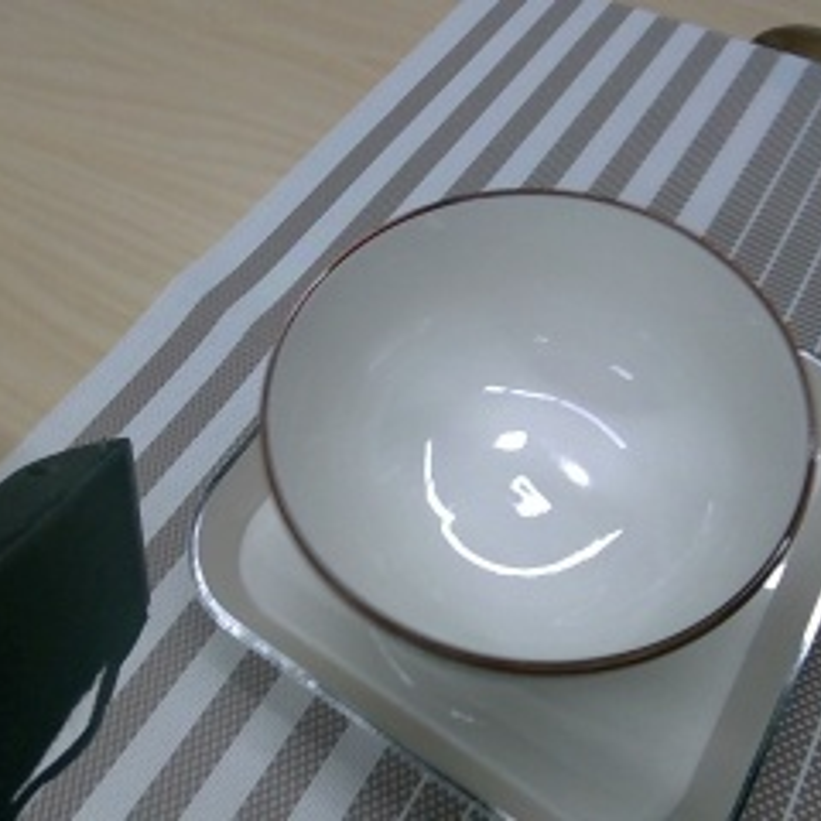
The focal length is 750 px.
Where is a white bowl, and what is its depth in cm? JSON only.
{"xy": [484, 333], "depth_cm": 19.3}
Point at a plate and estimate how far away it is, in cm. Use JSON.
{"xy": [627, 744], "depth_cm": 18.1}
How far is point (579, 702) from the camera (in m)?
0.19
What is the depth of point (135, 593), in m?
0.08
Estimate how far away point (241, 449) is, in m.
0.21
